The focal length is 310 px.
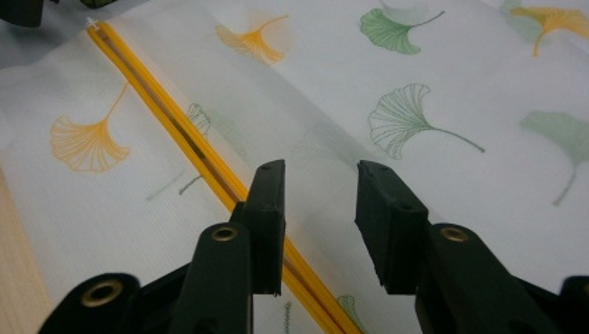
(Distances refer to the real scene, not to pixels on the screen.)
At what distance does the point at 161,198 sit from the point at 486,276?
0.466 feet

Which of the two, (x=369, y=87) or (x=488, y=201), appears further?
(x=369, y=87)

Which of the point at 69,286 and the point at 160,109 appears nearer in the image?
the point at 69,286

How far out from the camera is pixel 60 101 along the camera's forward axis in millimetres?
192

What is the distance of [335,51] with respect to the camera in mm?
206

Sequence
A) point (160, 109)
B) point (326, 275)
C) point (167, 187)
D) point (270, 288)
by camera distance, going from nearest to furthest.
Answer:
point (270, 288)
point (326, 275)
point (167, 187)
point (160, 109)

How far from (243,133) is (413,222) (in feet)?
0.39

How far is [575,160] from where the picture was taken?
15.8 cm

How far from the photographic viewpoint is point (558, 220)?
0.467 feet

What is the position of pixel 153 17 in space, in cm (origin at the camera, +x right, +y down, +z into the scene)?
(-10.8, -11.4, 23.3)

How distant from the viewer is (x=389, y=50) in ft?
0.67

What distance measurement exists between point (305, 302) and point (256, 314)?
0.069 ft

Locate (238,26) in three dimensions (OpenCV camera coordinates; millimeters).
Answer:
(-41, -102, 223)

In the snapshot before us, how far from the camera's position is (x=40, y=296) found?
136mm

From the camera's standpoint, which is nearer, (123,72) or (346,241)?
(346,241)

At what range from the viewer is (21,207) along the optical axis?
0.16 meters

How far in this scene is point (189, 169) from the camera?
163 millimetres

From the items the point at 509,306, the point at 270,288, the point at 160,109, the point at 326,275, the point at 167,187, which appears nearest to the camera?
the point at 509,306

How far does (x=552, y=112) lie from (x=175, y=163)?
0.21 meters

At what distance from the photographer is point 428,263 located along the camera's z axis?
0.07 meters

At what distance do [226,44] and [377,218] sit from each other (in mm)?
178

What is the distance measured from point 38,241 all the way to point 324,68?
18.1 cm

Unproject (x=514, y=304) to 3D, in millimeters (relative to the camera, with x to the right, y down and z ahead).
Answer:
(37, 23, 51)
